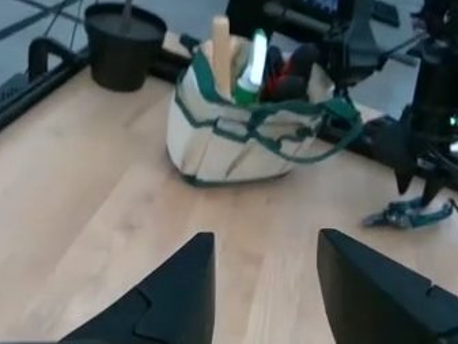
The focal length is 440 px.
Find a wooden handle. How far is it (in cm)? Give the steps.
Pixel: (220, 21)
Opposite edges: (221, 16), (221, 91)
Span in the image = 91 − 16 = 75 px
Actual span ≈ 7.7 cm
Distance = focal length × actual span / span in the image = 440 × 7.7 / 75 = 45.2 cm
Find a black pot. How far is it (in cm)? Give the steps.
Pixel: (124, 53)
Opposite edges: (88, 38), (154, 57)
Span in the image = √((154 − 88)² + (57 − 38)²) = 69 px
Actual span ≈ 9.5 cm
Distance = focal length × actual span / span in the image = 440 × 9.5 / 69 = 60.6 cm
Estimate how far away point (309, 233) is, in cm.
53.9
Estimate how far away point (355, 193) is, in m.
0.627
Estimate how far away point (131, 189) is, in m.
0.516
